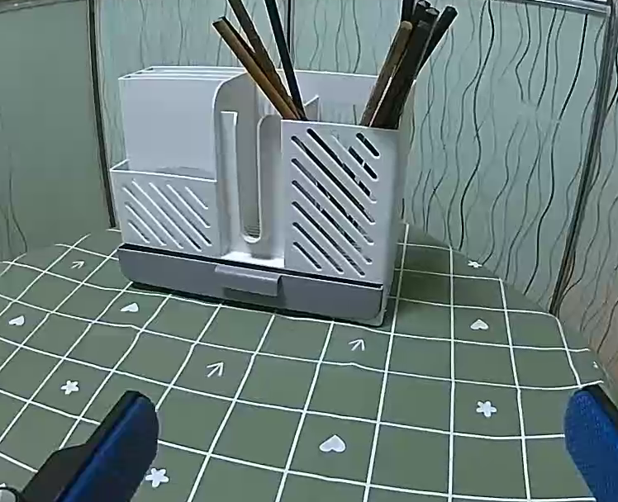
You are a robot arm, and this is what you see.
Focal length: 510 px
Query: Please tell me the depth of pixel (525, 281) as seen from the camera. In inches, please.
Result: 27.6
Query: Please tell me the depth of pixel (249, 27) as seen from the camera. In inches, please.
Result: 11.8
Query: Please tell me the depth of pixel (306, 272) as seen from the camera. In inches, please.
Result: 15.7
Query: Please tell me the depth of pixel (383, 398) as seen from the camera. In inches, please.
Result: 13.1
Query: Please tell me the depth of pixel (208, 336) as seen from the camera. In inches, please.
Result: 15.3
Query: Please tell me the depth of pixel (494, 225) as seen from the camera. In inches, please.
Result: 27.2
